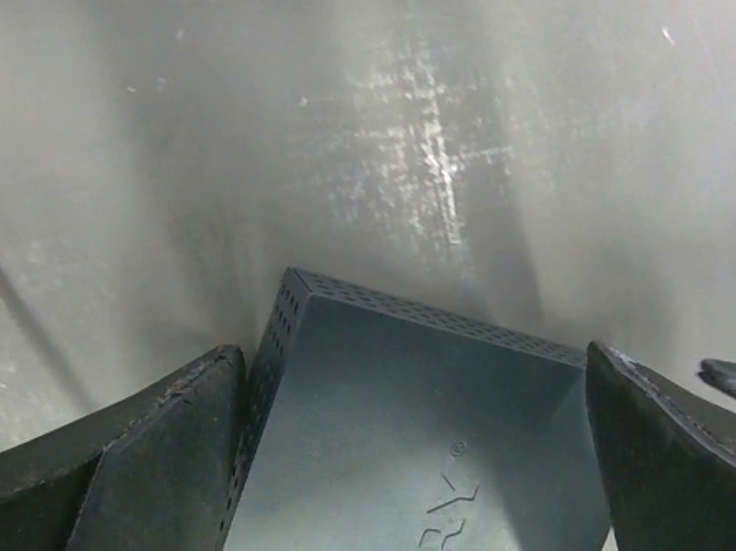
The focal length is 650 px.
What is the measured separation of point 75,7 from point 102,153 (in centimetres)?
2.8

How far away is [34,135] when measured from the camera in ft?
0.433

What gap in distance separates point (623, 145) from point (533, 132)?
28mm

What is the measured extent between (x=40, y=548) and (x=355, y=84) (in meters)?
0.110

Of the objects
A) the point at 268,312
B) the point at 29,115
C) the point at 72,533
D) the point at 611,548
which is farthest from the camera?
the point at 611,548

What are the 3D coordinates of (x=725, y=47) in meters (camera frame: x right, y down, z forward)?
(0.098, -0.063, 0.172)

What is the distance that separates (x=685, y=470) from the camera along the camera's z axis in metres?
0.089

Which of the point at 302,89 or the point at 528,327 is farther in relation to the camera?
the point at 528,327

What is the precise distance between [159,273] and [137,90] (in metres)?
0.039

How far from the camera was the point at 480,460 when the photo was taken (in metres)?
0.153

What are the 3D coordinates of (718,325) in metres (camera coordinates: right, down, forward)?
(0.110, 0.016, 0.196)

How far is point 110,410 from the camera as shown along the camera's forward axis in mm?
107

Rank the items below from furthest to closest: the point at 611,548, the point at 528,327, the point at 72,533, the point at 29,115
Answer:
1. the point at 611,548
2. the point at 528,327
3. the point at 29,115
4. the point at 72,533

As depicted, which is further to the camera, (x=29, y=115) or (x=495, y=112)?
(x=495, y=112)

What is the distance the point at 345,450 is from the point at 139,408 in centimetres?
5.1

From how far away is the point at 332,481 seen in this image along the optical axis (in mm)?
144

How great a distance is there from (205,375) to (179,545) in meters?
0.031

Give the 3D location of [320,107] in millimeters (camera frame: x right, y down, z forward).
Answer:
(-10, -38, 146)

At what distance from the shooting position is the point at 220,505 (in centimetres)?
13.2

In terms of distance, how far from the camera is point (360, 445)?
14.4cm

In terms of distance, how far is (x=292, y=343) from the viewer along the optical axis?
0.136 metres

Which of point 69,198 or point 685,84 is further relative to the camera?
point 685,84

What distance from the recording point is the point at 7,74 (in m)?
0.128
